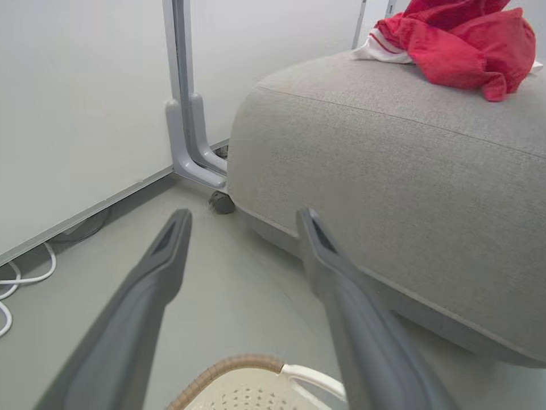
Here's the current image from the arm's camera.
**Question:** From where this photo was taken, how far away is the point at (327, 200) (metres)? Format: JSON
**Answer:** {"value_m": 0.399}

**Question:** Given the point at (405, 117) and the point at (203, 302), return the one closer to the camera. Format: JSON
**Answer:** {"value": "point at (405, 117)"}

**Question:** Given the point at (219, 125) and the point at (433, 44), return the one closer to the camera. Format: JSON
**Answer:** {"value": "point at (433, 44)"}

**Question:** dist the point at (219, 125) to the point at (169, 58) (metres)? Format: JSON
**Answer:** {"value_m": 0.262}

